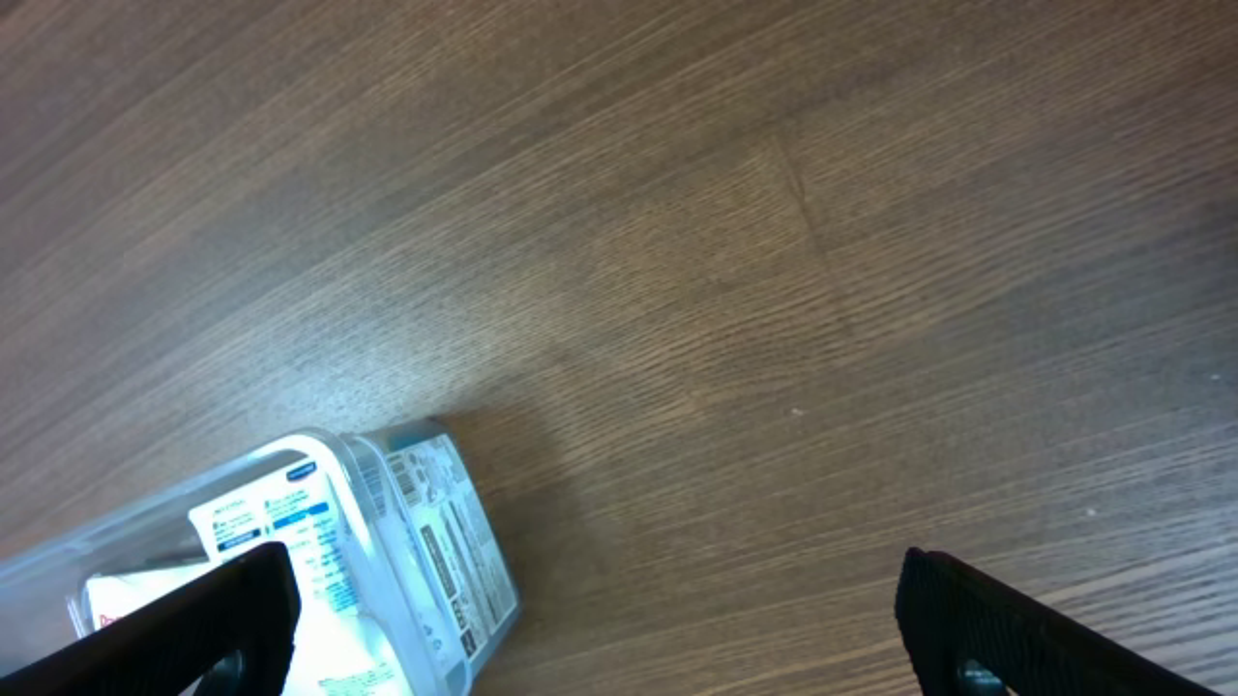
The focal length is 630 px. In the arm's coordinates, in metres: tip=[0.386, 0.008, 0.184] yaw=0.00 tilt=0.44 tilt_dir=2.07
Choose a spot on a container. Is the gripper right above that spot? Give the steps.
Container: at (362, 499)
Spot straight below the gripper: (710, 406)
Error right in the picture ≈ -0.123 m
Error up in the picture ≈ -0.031 m
Picture right, in the arm's axes = (cos(yaw), sin(yaw)) = (cos(0.00), sin(0.00)) = (1.000, 0.000)
Picture up, in the arm's axes = (-sin(yaw), cos(yaw)) = (0.000, 1.000)
Move = error right × picture right + error up × picture up = -0.123 × (1.000, 0.000) + (-0.031) × (0.000, 1.000) = (-0.123, -0.031) m
New position = tip + move = (0.386, 0.008) + (-0.123, -0.031) = (0.263, -0.023) m
Length of the move = √((-0.123)² + (-0.031)²) = 0.127 m
Lined up (within 0.02 m)? 0.127 ≥ 0.02, so no
